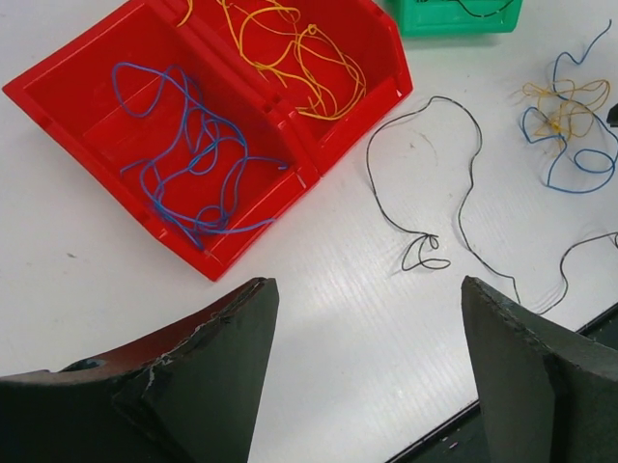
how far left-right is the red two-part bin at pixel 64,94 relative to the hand 22.0 cm to the left
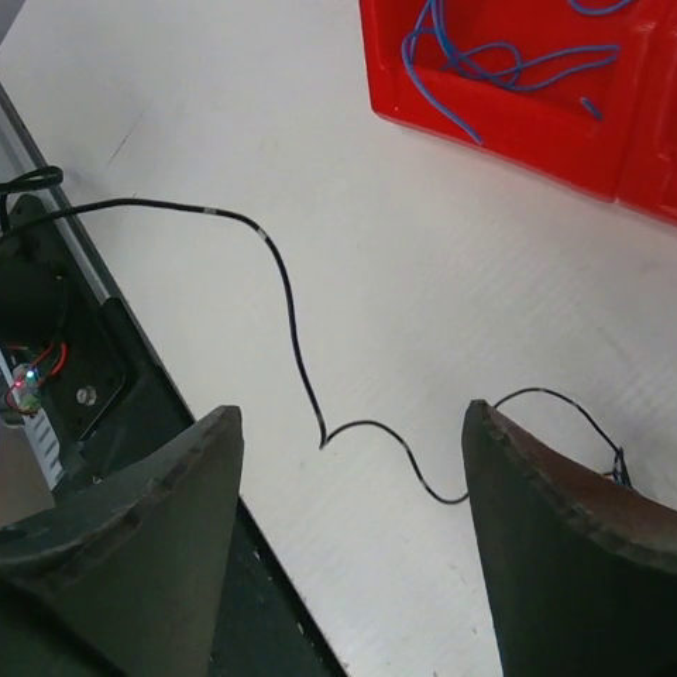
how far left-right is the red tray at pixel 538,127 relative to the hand 7.1 cm to the right
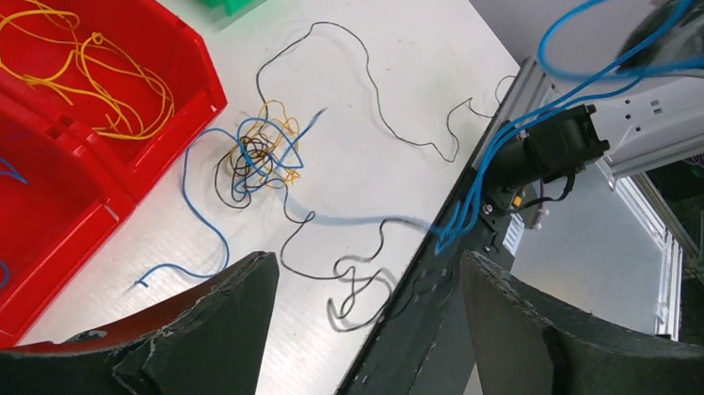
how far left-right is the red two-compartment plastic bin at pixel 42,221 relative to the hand 22.9 cm to the left
